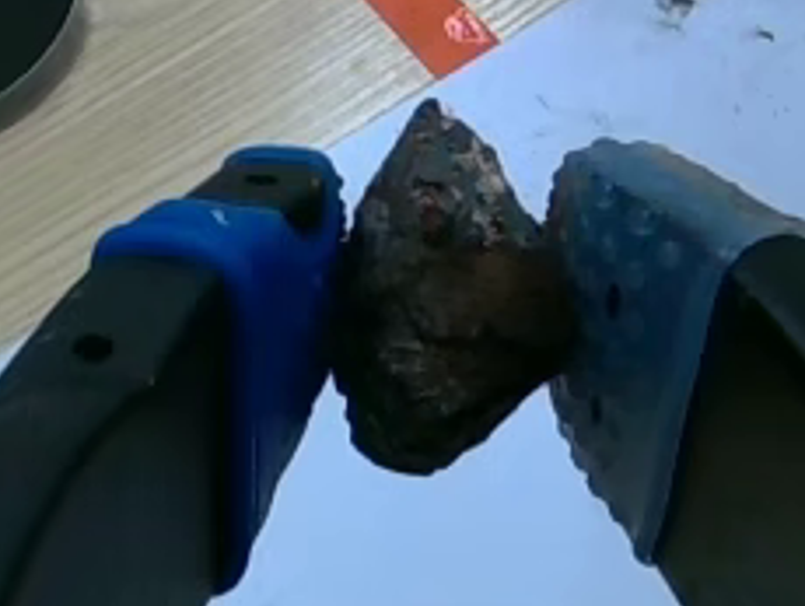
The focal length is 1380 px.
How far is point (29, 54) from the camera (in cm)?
36.4
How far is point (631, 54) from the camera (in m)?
0.349
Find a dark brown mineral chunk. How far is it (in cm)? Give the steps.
Position in the image: (453, 281)
Opposite edges: (337, 375), (524, 207)
Size in the image = √((524 − 337)² + (375 − 207)²) = 251 px
Physical size ≈ 2.7 cm
Depth = focal length × physical size / size in the image = 1380 × 2.7 / 251 = 14.8 cm
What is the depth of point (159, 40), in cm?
36.6
